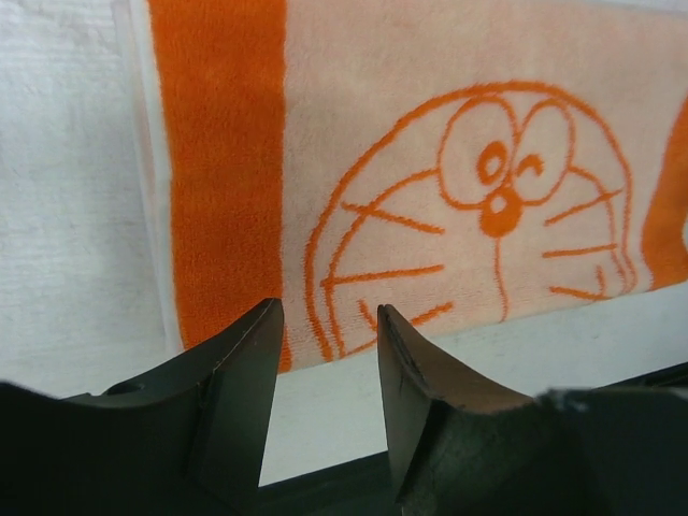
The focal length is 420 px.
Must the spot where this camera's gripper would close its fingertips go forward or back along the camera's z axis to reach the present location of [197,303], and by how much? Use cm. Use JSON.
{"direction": "forward", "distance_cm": 4.1}

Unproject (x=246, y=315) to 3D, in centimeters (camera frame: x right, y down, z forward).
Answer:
(-2.8, 1.6, 12.5)

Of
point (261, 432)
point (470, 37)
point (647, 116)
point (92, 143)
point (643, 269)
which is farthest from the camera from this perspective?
point (643, 269)

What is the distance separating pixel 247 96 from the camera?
16.9 centimetres

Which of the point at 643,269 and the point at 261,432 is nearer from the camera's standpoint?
the point at 261,432

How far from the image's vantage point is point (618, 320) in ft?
1.161

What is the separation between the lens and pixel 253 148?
0.579 feet

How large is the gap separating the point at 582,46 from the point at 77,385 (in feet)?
1.042

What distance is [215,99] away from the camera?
165 mm

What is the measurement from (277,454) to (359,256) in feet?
0.469

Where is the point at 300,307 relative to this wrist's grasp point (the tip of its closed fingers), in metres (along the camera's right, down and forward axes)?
(-0.015, 0.005, 0.059)

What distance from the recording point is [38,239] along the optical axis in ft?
0.586

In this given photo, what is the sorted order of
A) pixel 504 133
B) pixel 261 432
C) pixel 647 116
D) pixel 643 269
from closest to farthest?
pixel 261 432 < pixel 504 133 < pixel 647 116 < pixel 643 269

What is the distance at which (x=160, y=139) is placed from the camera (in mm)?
171

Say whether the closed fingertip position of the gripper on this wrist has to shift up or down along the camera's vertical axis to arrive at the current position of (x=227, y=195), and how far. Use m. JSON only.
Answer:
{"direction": "up", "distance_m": 0.046}

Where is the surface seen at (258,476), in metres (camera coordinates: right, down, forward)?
(-0.023, 0.059, 0.116)

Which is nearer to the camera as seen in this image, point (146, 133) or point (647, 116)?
point (146, 133)

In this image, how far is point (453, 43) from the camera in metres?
0.198

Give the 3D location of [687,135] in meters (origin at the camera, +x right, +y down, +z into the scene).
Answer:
(0.228, -0.084, 0.276)

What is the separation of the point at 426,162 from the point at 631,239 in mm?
178

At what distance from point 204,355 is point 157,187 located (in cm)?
11.5

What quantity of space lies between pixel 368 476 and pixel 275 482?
0.070 m

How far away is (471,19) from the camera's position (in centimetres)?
19.9

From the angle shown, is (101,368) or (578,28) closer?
(101,368)

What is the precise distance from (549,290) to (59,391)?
0.280 metres

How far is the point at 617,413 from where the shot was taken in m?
0.032

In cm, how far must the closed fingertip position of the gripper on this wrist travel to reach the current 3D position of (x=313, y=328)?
6.7
